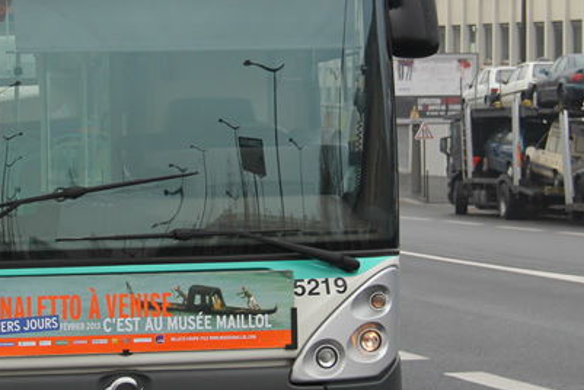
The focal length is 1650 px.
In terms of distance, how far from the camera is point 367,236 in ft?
20.3

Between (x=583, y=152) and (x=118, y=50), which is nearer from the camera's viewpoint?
(x=118, y=50)

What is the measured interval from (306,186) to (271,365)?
0.68m

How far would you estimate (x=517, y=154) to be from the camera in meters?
39.6

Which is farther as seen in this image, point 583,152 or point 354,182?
point 583,152

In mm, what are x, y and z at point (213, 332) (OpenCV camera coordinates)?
(-288, 504, 6035)

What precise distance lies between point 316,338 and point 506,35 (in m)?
69.2

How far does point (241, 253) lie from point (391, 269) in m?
0.59

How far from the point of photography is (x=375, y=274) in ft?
20.3

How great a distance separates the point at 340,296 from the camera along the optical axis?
613 cm

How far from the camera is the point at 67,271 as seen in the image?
19.4ft

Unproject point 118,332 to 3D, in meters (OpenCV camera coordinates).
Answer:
(-0.63, 0.50, 5.95)

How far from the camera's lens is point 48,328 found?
5.89m

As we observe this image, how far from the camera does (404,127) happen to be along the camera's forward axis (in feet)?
228

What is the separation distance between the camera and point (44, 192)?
234 inches

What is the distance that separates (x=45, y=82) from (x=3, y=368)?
3.45 feet

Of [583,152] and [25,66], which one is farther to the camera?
[583,152]

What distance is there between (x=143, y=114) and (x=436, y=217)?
120 ft

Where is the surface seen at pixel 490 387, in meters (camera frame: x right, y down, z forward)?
(1.31, 1.28, 10.99)

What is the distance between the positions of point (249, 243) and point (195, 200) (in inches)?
10.1

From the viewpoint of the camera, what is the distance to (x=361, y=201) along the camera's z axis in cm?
623
